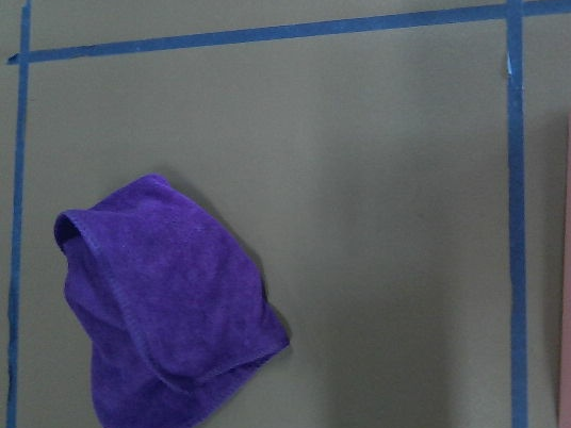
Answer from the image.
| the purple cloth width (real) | 13.9cm. |
